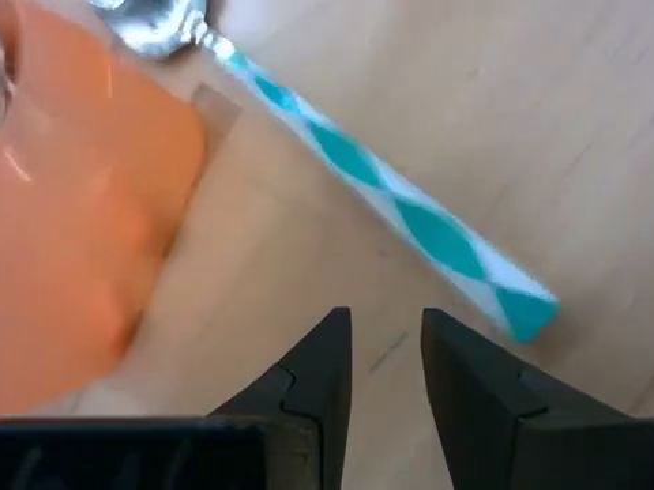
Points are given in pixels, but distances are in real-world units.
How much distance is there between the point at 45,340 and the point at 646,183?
0.169 meters

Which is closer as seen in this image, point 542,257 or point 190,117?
point 542,257

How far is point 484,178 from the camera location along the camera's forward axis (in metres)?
0.117

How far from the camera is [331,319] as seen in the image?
0.318ft

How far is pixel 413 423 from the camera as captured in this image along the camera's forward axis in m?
0.121

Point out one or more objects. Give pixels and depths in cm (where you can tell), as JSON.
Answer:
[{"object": "orange tray", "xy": [30, 232]}, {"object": "wooden table", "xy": [616, 164], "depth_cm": 10.4}, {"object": "spoon", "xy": [371, 177], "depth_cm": 12.1}]

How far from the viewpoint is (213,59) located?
15.5 cm

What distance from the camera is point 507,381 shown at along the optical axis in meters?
0.067

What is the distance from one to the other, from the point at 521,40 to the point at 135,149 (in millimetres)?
114

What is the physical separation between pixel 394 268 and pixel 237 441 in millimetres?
95

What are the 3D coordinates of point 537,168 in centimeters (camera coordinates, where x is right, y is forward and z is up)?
(5.4, 11.1, 2.0)

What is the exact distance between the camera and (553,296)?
0.108 m

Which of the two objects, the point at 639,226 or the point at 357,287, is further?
the point at 357,287

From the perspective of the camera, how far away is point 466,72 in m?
0.120

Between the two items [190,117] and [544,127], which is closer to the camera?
[544,127]

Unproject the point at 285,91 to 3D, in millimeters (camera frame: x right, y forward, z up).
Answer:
(-13, 141, 49)

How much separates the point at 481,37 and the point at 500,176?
0.128 feet

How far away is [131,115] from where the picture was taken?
5.22 inches
